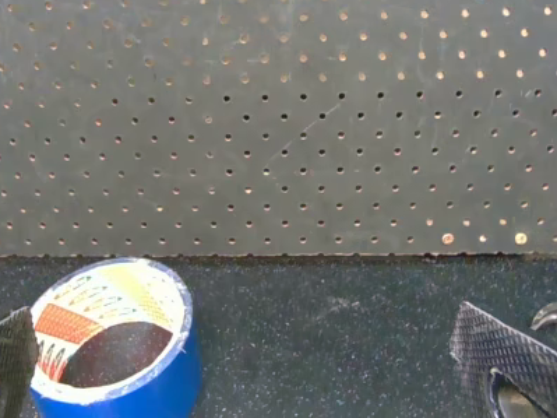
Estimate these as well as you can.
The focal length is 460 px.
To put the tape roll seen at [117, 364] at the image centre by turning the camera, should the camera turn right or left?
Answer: left
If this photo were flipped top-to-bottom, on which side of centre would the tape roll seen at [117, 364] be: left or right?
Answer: left
